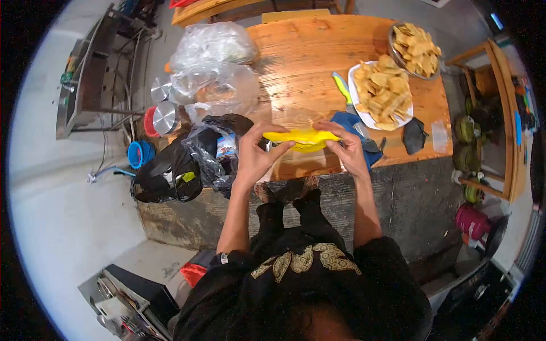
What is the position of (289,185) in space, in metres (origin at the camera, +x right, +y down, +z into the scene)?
(0.087, 0.101, 1.289)

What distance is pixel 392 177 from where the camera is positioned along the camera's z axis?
1.192 meters

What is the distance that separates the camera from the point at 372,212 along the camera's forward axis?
1.134 feet

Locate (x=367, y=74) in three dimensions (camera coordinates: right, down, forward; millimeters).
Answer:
(271, -294, 419)

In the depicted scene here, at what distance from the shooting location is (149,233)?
159.3cm

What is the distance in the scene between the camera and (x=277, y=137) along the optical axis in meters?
0.300

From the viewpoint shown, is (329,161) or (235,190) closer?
(235,190)

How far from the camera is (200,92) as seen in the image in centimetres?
53.7

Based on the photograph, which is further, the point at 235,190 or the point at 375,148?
the point at 375,148

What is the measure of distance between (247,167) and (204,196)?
4.113ft

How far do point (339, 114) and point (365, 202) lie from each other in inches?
10.73

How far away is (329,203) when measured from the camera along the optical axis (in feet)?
4.232

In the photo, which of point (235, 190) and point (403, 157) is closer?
point (235, 190)

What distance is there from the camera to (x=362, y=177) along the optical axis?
338mm

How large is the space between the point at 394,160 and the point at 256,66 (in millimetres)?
564

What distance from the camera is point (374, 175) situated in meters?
1.214

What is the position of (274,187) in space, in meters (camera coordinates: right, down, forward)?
(-0.028, 0.119, 1.289)

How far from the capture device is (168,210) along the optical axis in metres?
1.539

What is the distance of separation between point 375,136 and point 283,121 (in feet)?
1.002

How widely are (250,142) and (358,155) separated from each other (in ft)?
0.706

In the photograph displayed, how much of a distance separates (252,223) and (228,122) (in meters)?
1.251
